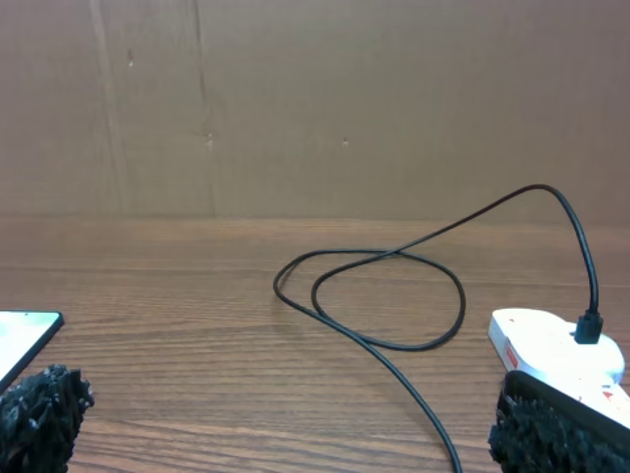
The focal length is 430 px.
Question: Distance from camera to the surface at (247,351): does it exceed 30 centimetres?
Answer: yes

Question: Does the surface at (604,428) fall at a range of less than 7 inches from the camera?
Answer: yes

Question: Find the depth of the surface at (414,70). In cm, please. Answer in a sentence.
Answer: The z-distance from the camera to the surface at (414,70) is 53.4 centimetres.

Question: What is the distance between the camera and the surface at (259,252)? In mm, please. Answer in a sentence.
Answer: Along the camera's viewing axis, the surface at (259,252) is 539 millimetres out.

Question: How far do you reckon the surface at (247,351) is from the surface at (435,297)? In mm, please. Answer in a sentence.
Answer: distance from the surface at (247,351) to the surface at (435,297) is roughly 202 millimetres

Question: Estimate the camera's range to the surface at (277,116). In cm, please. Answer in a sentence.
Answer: From the lens, the surface at (277,116) is about 56.6 centimetres away.

